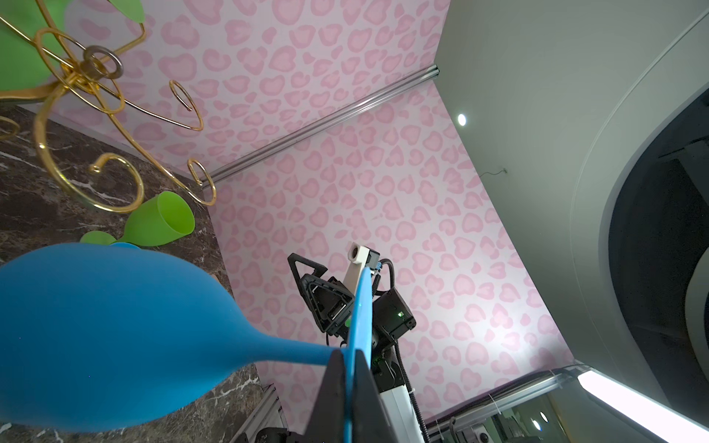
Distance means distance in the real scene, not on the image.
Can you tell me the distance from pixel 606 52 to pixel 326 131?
59.03 inches

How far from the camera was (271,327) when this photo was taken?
881mm

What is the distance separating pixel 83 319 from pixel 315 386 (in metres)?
0.894

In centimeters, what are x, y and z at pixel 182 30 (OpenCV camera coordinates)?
(-31.3, -34.2, 47.5)

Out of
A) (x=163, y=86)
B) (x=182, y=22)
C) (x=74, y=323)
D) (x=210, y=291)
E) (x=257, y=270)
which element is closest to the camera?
(x=74, y=323)

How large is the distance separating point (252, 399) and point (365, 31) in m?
1.007

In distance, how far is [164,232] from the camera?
0.435m

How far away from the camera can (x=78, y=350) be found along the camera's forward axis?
0.088 meters

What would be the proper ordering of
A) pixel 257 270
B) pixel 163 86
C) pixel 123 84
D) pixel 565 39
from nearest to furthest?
pixel 123 84 → pixel 163 86 → pixel 257 270 → pixel 565 39

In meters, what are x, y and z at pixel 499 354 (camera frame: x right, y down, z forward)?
(0.497, 0.406, 0.805)

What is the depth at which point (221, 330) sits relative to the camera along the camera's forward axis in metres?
0.111

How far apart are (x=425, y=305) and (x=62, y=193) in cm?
93.0

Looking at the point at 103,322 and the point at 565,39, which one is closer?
the point at 103,322

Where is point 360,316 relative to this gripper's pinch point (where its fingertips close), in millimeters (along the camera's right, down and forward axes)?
(6, -12, 10)

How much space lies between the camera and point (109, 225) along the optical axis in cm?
50.5

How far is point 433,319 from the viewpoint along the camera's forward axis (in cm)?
83.8

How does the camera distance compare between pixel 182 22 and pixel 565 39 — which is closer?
pixel 182 22

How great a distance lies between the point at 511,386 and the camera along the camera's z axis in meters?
0.762

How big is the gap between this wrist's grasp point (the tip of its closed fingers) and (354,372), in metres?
0.014

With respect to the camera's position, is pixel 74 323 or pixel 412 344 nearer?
pixel 74 323

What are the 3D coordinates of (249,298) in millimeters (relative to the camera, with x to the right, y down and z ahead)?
(-350, 264, 900)

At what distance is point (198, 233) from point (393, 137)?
72.8 centimetres

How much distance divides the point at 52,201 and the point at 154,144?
32.1 centimetres

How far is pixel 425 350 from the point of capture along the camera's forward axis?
32.66 inches

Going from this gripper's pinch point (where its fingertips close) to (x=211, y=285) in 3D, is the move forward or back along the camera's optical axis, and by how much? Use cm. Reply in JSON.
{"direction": "forward", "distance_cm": 3.2}

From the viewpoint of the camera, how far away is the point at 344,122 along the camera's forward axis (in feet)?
3.076

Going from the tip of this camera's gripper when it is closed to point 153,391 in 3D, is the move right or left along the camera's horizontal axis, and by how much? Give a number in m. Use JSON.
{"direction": "left", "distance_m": 0.078}
